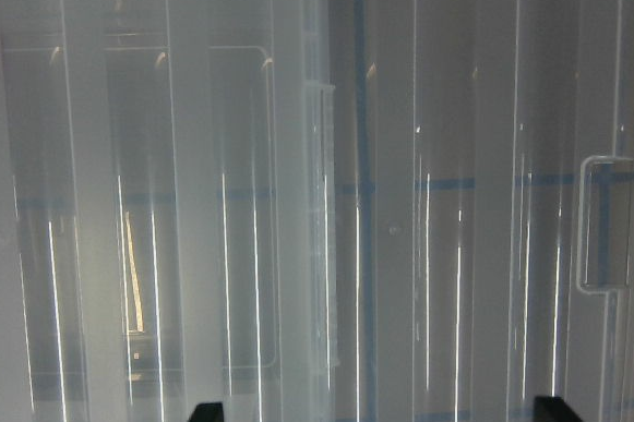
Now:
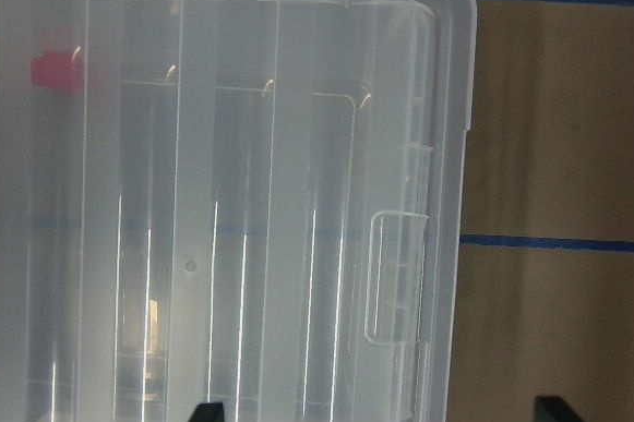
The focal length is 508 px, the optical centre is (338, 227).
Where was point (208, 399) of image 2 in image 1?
[131, 375]
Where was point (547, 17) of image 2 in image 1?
out of view
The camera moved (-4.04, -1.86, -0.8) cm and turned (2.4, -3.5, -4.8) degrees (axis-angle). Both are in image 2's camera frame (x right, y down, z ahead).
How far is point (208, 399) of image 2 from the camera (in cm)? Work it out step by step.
In image 1: (131, 375)
Lens distortion: small
Corrected for the turn = (131, 375) rotated by (-2.4, 3.5, 4.8) degrees = (152, 378)
Disparity in x = 152 - 208 = -56 px
Pixels from centre = 152 - 338 = -186 px
Depth = (focal length · move right - pixels from centre · move ahead) / disparity = (508 · (-4.04) - (-186) · (-0.8)) / (-56) = (-2052.32 - 148.8) / (-56) = -2201.12 / (-56) = 39.3 cm
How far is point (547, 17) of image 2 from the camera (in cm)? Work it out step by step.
In image 1: out of view, so can't triangulate
Depth ≈ 48.7 cm
